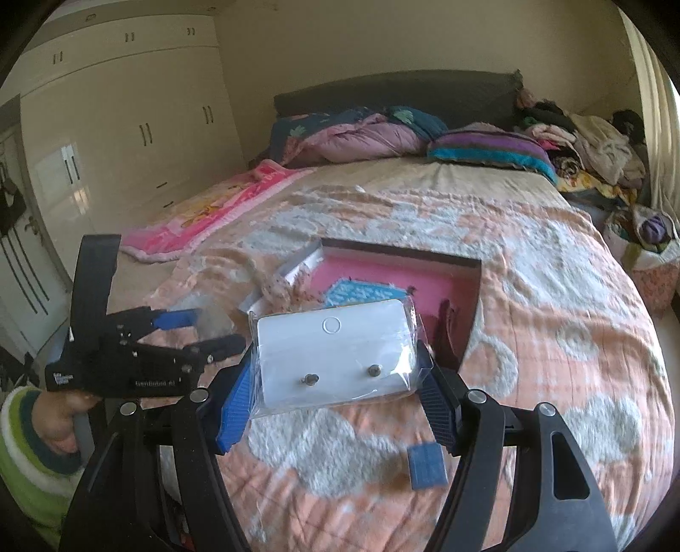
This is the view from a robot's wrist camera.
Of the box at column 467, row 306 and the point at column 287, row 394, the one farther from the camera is the box at column 467, row 306.
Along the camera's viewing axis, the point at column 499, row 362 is 24.3 centimetres out.
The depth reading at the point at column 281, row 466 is 20.3 centimetres.
